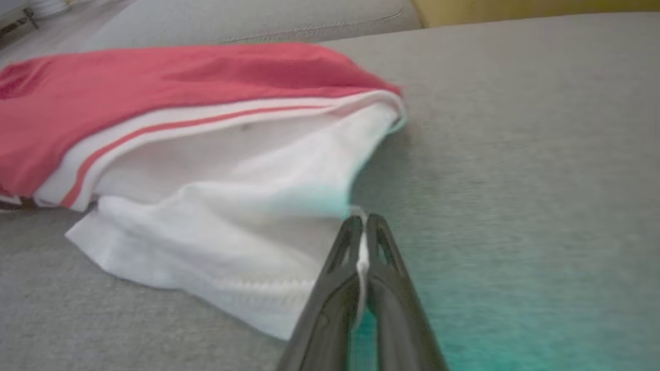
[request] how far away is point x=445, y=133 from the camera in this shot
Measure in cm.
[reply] 14.6 cm.
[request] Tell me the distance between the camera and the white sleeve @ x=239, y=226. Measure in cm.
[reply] 10.5 cm.
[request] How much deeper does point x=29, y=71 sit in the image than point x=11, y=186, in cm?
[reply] 12.6 cm.
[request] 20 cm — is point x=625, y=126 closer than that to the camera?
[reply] Yes.
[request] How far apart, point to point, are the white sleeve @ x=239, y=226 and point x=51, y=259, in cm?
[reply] 8.7 cm.
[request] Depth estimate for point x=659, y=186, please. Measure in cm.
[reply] 10.6 cm.
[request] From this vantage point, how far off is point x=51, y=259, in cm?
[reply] 13.0 cm.
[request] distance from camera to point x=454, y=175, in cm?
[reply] 12.6 cm.
